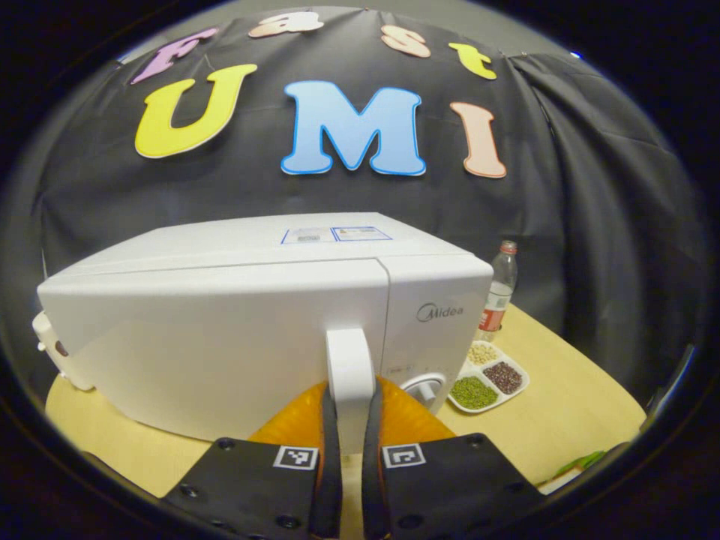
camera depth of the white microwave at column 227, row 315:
11 centimeters
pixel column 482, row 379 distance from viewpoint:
32 centimeters
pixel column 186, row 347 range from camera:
11 centimeters
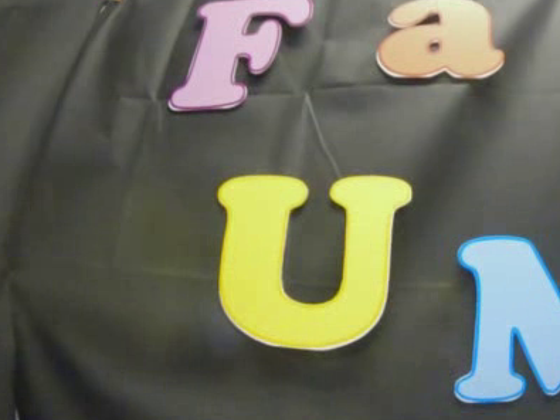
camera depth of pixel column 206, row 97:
92 centimeters
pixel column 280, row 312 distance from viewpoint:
72 centimeters
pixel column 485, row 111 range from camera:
74 centimeters
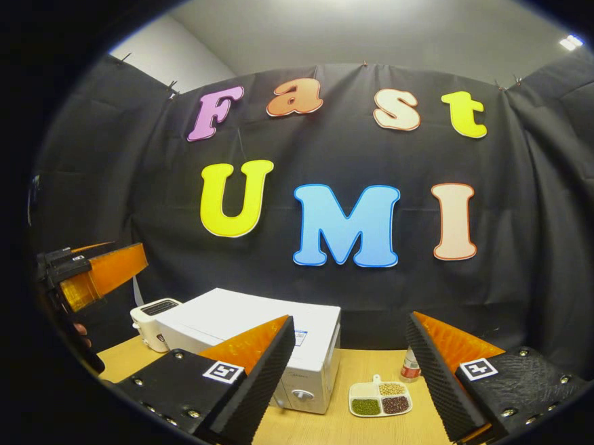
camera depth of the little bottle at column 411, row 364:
38 centimeters
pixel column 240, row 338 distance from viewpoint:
11 centimeters
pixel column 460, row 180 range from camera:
56 centimeters
